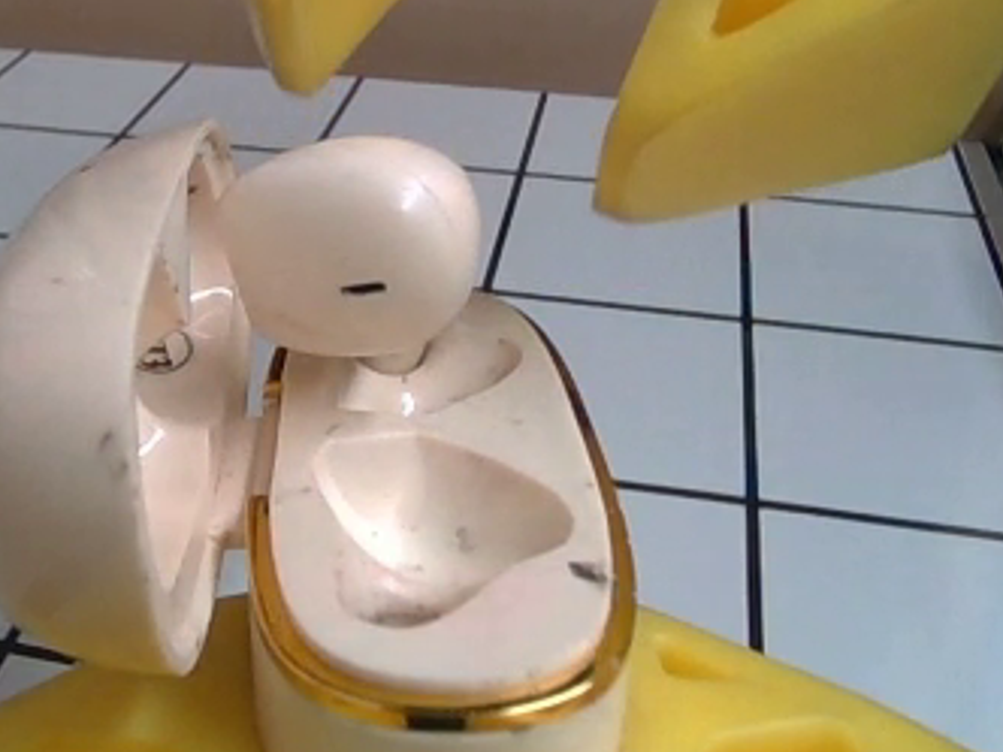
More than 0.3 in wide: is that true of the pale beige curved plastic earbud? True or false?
true

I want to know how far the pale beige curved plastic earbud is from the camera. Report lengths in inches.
around 3.3 in

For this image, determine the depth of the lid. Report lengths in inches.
around 2.8 in

